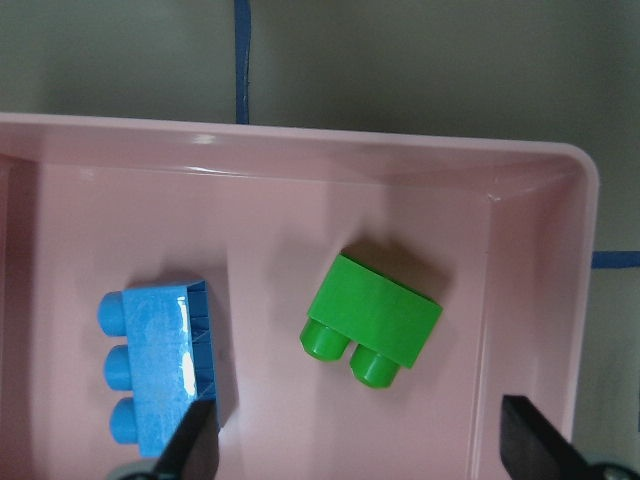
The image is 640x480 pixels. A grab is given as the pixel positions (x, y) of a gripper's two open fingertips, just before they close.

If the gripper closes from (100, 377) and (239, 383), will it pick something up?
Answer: Yes

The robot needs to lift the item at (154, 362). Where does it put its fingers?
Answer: [[98, 343], [235, 336]]

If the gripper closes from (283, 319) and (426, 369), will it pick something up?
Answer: Yes

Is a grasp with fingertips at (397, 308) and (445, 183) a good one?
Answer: No

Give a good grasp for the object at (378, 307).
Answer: [[299, 285], [430, 353]]

